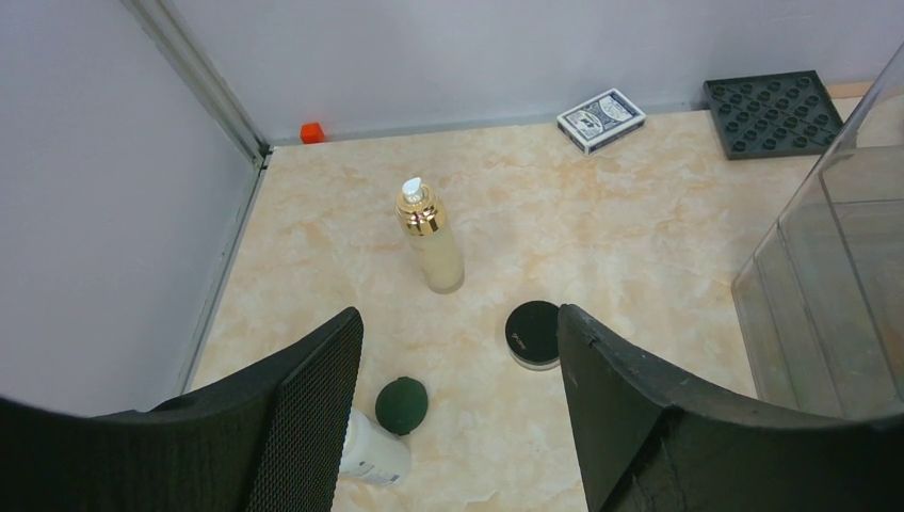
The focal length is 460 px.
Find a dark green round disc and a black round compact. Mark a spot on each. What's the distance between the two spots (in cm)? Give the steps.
Dark green round disc: pixel (400, 410), depth: about 43.4 cm
Black round compact: pixel (532, 324), depth: about 43.7 cm
Difference across the image: about 14.9 cm
Depth difference = 43.7 - 43.4 = 0.3 cm
Straight-line distance = sqrt(difference across the image^2 + depth difference^2) = sqrt(14.9^2 + 0.3^2) = 14.9 cm
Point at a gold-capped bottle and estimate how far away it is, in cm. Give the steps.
Position in the image: (422, 213)
Edges: (410, 244), (450, 226)
Span in the image = sqrt((450 - 410)^2 + (244 - 226)^2) = 44 px
Actual span: about 4.0 cm
Depth = focal length * actual span / span in the image = 460 * 4.0 / 44 = 41.8 cm
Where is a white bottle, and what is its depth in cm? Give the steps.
Position in the image: (374, 463)
Edges: (370, 482), (383, 429)
Span in the image = sqrt((383 - 370)^2 + (482 - 429)^2) = 55 px
Actual span: about 4.2 cm
Depth = focal length * actual span / span in the image = 460 * 4.2 / 55 = 35.1 cm
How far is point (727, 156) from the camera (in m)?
0.529
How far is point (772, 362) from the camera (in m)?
0.374
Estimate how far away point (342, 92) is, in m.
0.627
